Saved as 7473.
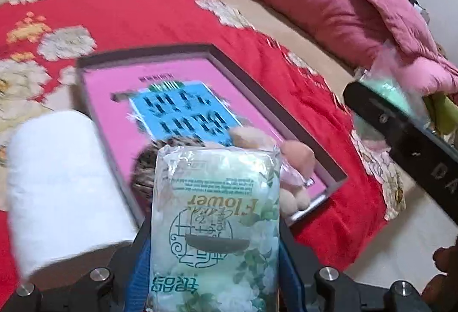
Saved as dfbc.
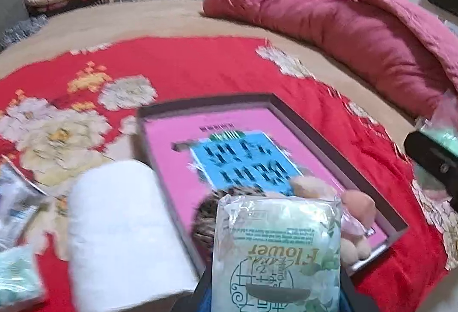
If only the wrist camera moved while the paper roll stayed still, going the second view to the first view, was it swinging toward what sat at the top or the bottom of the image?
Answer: The bottom
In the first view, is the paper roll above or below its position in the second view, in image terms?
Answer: Above
